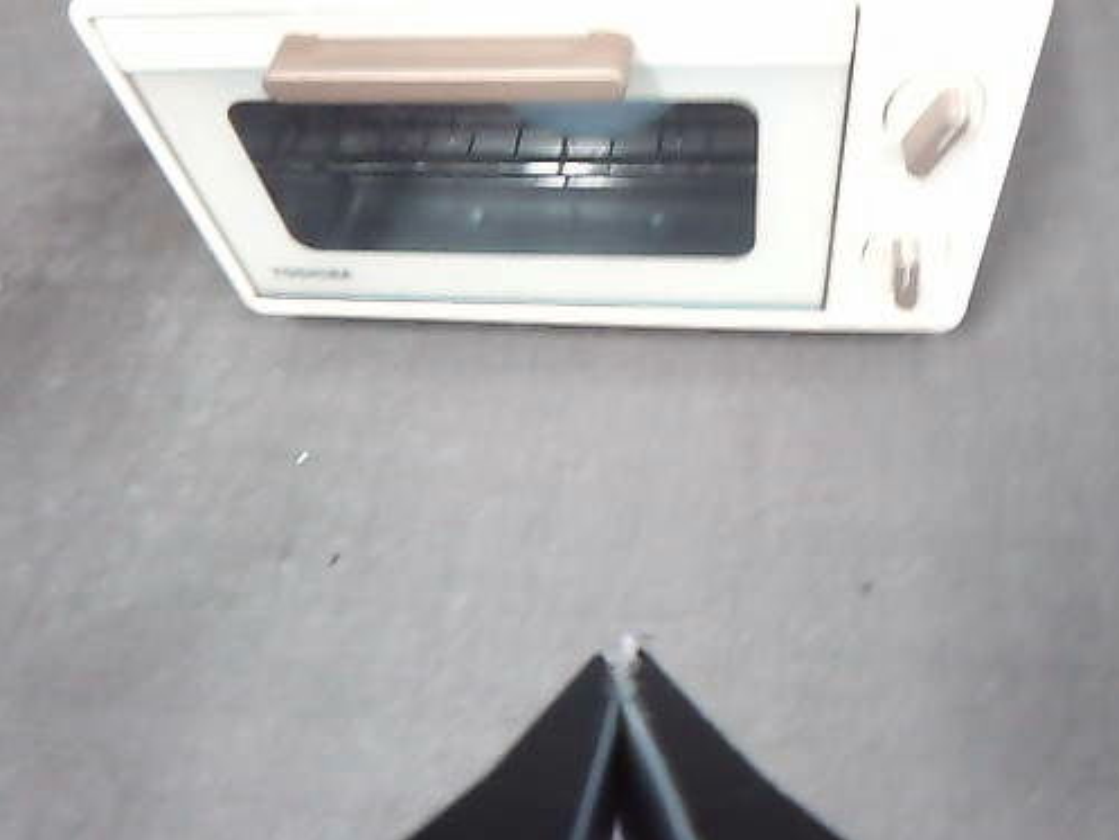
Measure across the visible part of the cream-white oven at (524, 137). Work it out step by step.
Physical size ≈ 35.1 cm
Edges: (145, 137), (1014, 137)
Size in the image = 1014 − 145 = 869 px
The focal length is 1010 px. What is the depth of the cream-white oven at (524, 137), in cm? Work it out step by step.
Depth = focal length × physical size ÷ size in the image = 1010 × 35.1 ÷ 869 = 40.8 cm
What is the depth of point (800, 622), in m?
0.445
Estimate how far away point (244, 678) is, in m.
0.451
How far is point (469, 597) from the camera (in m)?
0.463
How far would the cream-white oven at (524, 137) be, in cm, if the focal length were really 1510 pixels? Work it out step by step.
Depth = focal length × physical size ÷ size in the image = 1510 × 35.1 ÷ 869 = 61.0 cm
